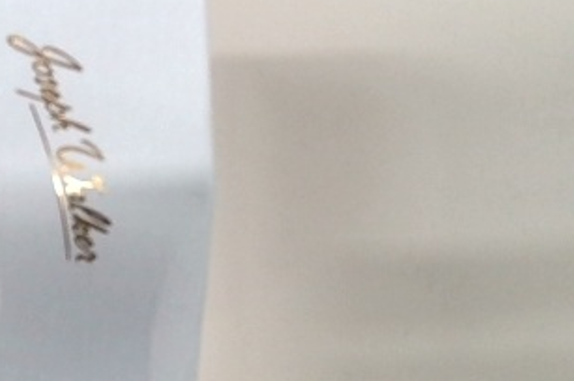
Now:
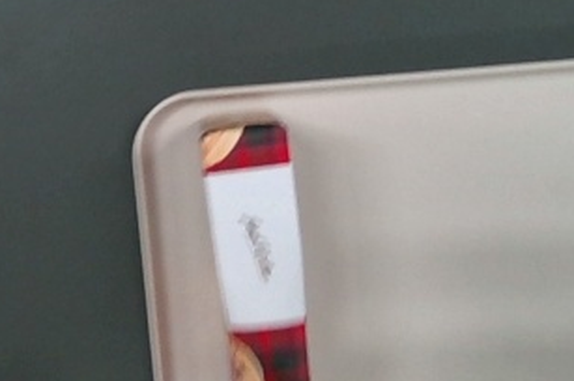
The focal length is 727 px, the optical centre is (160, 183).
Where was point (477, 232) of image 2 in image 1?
[276, 113]
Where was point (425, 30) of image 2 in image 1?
out of view
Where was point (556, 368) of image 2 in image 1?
[356, 264]
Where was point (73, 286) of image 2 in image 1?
out of view
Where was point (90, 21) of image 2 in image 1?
out of view
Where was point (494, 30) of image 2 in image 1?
out of view
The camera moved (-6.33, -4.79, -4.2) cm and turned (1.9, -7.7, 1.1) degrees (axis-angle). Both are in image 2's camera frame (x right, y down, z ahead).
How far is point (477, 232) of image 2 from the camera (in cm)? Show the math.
Same point in image 1: (276, 113)
Lens distortion: small
With the camera's turn undone = (276, 113) rotated by (-1.9, 7.7, -1.1) degrees = (377, 132)
Shift in x = 377 - 477 = -100 px
Pixels from centre = 377 - 160 = 217 px
Depth = (focal length × move right - pixels from centre × move ahead) / shift = (727 × (-6.33) - 217 × (-4.2)) / (-100) = (-4601.91 - (-911.4)) / (-100) = -3690.51 / (-100) = 36.9 cm
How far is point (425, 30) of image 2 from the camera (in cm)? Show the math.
Same point in image 1: out of view, so can't triangulate
Depth ≈ 35.6 cm
